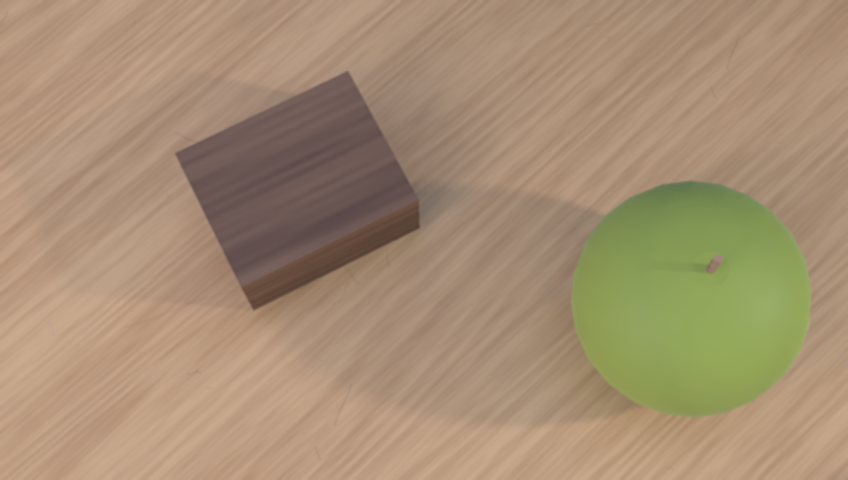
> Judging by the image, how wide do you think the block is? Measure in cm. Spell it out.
Six centimetres
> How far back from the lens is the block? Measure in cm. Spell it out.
Forty centimetres
